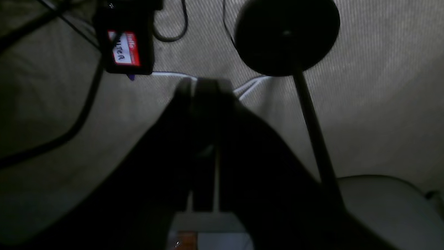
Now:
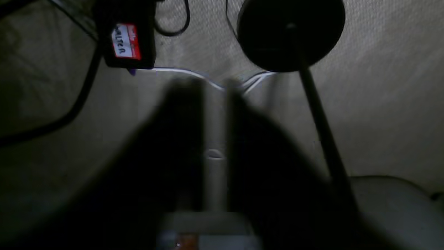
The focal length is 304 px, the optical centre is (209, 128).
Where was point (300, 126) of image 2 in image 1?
[295, 128]
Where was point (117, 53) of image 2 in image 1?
[116, 60]
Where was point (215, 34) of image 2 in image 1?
[212, 39]
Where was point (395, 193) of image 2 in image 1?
[391, 192]
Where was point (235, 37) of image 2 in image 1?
[232, 43]
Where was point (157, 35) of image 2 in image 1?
[156, 41]
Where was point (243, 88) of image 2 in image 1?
[240, 91]
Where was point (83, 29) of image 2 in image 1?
[83, 35]
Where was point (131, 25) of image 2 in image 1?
[131, 33]
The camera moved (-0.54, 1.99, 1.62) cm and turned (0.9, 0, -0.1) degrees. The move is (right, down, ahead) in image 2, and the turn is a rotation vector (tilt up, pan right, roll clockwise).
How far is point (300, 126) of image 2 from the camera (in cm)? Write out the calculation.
In image 1: (295, 128)
Lens distortion: small
Without the rotation = (295, 128) rotated by (-0.9, 0, 0.1) degrees = (295, 133)
Shift in y = 133 - 126 = 7 px, too small to triangulate
Depth ~ 89.4 cm
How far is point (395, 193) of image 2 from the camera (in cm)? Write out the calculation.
In image 1: (391, 192)
Lens distortion: small
Without the rotation = (391, 192) rotated by (-0.9, 0, 0.1) degrees = (392, 197)
Shift in y = 197 - 193 = 4 px, too small to triangulate
Depth ~ 108.1 cm
